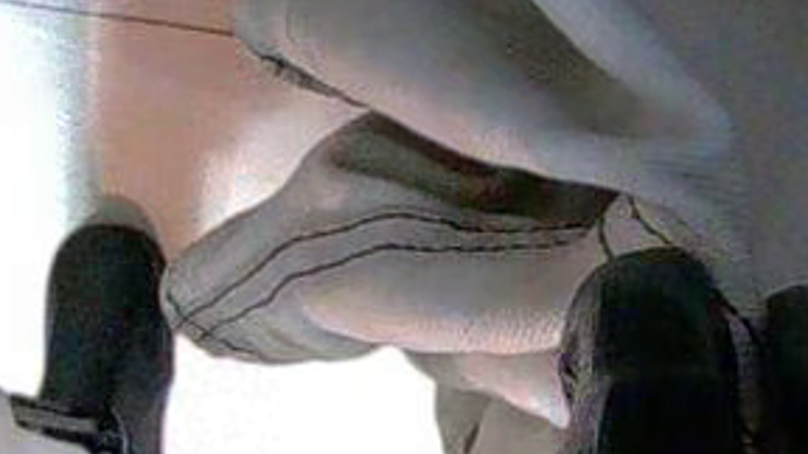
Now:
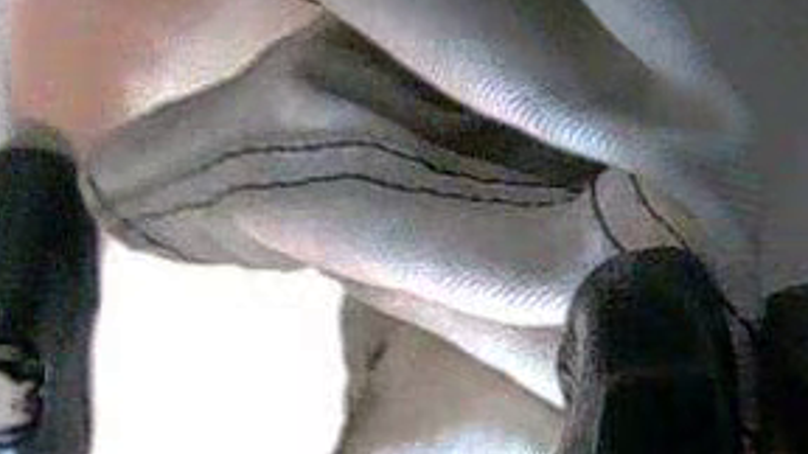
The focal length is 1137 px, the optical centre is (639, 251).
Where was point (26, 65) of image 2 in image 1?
[108, 146]
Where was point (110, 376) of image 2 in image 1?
[179, 452]
